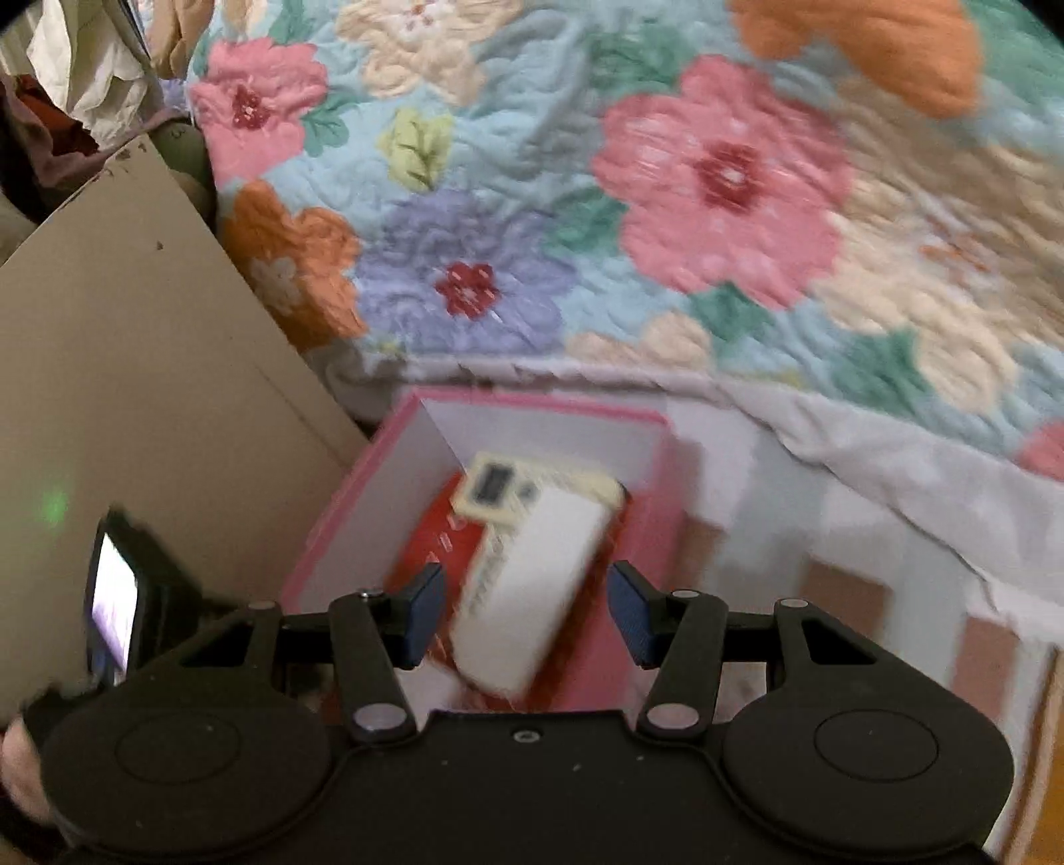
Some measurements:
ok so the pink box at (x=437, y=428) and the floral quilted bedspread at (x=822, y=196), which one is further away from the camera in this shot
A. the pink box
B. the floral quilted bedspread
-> A
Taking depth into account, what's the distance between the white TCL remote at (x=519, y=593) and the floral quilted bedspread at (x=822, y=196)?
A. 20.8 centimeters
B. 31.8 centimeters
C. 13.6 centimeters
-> B
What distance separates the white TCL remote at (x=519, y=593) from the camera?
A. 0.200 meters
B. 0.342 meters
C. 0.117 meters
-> B
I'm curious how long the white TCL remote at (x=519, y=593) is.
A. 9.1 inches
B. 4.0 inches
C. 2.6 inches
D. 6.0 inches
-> D
